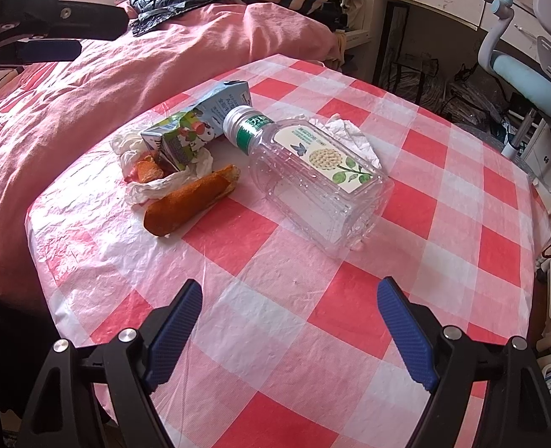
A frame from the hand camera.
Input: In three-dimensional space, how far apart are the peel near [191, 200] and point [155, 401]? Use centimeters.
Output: 15.0 cm
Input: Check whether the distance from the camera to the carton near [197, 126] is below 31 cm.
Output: yes
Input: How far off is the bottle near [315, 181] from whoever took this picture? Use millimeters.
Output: 155 mm
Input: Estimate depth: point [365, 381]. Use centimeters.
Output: 13.1 cm
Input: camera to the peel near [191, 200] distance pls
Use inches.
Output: 7.7 in
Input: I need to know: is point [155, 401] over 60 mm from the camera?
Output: yes
